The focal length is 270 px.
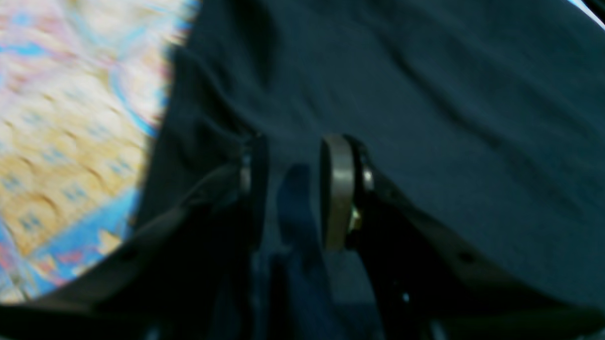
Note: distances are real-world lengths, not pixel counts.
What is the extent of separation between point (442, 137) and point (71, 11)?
26.9 cm

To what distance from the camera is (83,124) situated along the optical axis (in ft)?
0.553

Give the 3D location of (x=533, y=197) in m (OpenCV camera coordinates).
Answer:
(0.158, 0.018, 0.182)

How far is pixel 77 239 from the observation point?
15.7cm

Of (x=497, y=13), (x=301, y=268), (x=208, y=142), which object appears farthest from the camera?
(x=497, y=13)

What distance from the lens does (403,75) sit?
0.190 metres

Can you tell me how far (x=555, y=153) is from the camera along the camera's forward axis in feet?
0.616

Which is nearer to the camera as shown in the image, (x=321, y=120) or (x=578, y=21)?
(x=321, y=120)

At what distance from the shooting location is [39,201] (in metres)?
0.159

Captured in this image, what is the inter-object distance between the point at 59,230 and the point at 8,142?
6.6 centimetres

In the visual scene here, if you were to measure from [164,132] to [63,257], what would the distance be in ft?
0.303

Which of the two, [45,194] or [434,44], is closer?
[45,194]

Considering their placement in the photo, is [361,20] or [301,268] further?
[361,20]

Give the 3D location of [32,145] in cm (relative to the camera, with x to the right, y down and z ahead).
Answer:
(-16.7, -1.5, 16.4)

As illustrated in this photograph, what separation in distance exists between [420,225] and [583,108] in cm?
22.7

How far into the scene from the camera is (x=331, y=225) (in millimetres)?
95

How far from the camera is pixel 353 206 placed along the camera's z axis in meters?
0.092

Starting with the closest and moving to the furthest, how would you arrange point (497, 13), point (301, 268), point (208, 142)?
point (301, 268)
point (208, 142)
point (497, 13)

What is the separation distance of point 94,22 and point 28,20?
0.045 m

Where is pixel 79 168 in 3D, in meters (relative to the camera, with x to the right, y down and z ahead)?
(-0.136, -0.001, 0.164)

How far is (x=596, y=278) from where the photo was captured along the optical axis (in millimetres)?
172

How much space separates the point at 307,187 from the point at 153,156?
0.321ft

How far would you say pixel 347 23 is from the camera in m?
0.194
